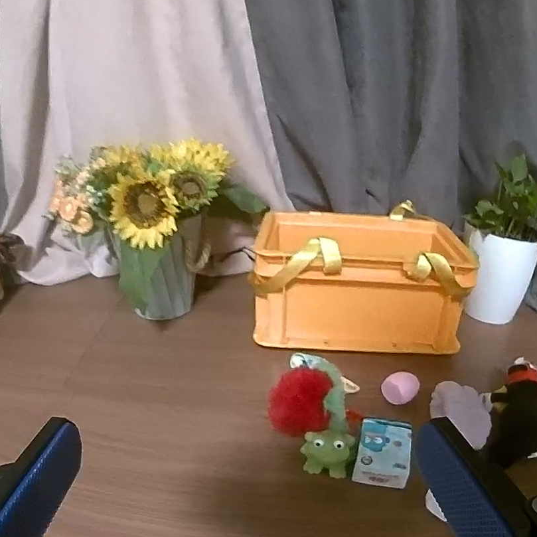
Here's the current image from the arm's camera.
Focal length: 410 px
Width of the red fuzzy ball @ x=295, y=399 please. 5.4 cm
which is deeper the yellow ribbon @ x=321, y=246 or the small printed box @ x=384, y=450 the yellow ribbon
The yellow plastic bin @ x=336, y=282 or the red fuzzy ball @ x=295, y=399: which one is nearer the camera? the red fuzzy ball
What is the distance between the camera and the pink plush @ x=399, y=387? 42.9 cm
